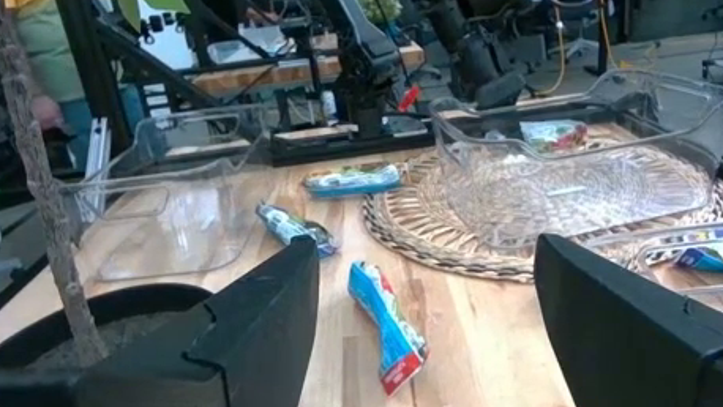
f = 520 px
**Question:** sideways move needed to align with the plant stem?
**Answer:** Left: 5.6 inches.

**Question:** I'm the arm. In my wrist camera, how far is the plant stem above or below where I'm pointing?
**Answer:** Up: 1.5 inches.

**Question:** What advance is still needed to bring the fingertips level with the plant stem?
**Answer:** About 3.3 inches.

